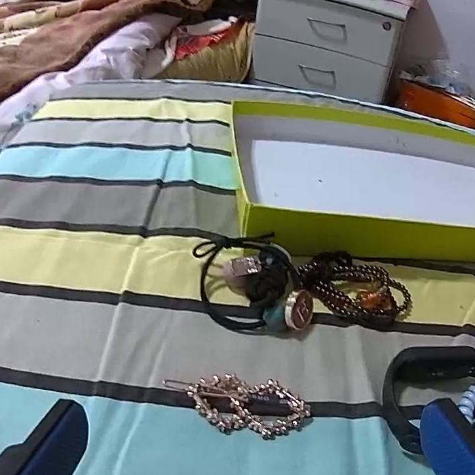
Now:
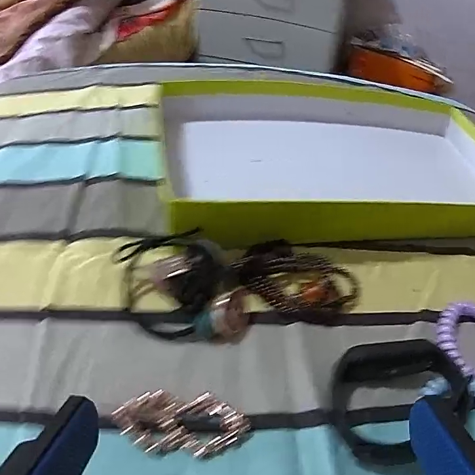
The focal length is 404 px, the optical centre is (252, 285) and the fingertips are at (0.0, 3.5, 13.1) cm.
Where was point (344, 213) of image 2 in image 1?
[401, 231]
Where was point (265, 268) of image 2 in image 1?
[328, 275]
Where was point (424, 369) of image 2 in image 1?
[467, 375]
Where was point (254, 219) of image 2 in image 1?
[321, 230]
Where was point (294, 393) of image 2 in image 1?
[352, 386]
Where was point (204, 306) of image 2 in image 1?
[273, 303]
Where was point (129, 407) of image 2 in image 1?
[200, 387]
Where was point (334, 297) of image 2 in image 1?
[390, 305]
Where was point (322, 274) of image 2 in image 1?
[379, 284]
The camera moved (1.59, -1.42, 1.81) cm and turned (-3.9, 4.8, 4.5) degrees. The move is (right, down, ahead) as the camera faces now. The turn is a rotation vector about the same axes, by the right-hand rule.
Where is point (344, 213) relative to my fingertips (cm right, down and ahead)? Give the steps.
Match in image 1: (401, 231)
Lens distortion: small
With the camera's turn undone = (401, 231) rotated by (3.9, -4.8, -4.5) degrees = (360, 194)
Parallax in y = 194 − 213 = -19 px
Pixels from centre = 194 − 285 = -91 px
Depth = (focal length × move down − pixels from centre × move ahead) / parallax = (404 × (-1.42) − (-91) × 1.81) / (-19) = (-573.68 − (-164.71)) / (-19) = -408.97 / (-19) = 21.5 cm
Right of the camera ≈ 5.1 cm
Down from the camera ≈ -3.9 cm
From the fingertips = (right, down, depth) − fingertips = (5.1, -3.9, 21.5) − (0.0, 3.5, 13.1) = (5.1, -7.4, 8.4) cm
Would closing now pinch that exact spot? no
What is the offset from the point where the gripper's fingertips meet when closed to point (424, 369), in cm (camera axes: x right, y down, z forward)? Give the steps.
Match in image 1: (467, 375)
Lens distortion: large, but it has little effect on this depth
With the camera's turn undone = (467, 375) rotated by (3.9, -4.8, -4.5) degrees = (428, 329)
Parallax in y = 329 − 369 = -40 px
Pixels from centre = 329 − 285 = 44 px
Depth = (focal length × move down − pixels from centre × move ahead) / parallax = (404 × (-1.42) − 44 × 1.81) / (-40) = (-573.68 − 79.64) / (-40) = -653.32 / (-40) = 16.3 cm
Right of the camera ≈ 7.6 cm
Down from the camera ≈ 3.7 cm
From the fingertips = (right, down, depth) − fingertips = (7.6, 3.7, 16.3) − (0.0, 3.5, 13.1) = (7.6, 0.2, 3.2) cm
Would closing now pinch that exact spot? no
